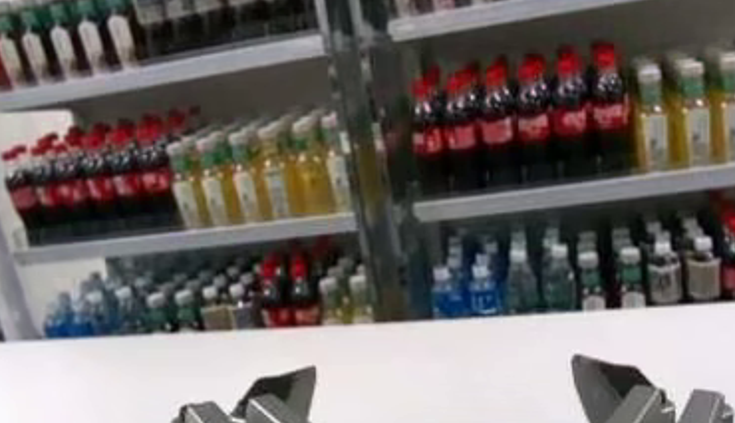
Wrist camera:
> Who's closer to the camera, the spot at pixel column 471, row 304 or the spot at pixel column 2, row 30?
The spot at pixel column 471, row 304
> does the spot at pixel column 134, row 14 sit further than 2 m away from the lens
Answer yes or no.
No
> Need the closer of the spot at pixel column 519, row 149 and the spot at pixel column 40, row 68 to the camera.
The spot at pixel column 519, row 149
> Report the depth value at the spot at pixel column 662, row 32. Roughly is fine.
1.4 m
